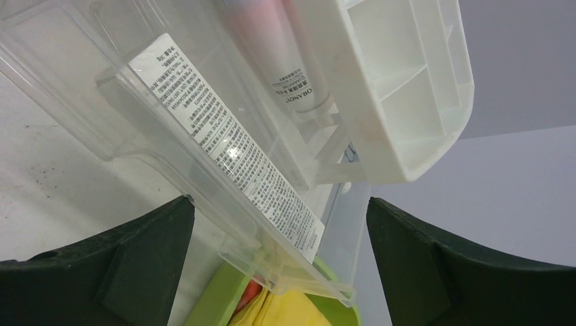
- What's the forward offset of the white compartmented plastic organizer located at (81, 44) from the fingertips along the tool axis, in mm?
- 169 mm.
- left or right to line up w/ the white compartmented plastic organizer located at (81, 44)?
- Left.
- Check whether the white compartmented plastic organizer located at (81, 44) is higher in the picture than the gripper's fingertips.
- Yes.
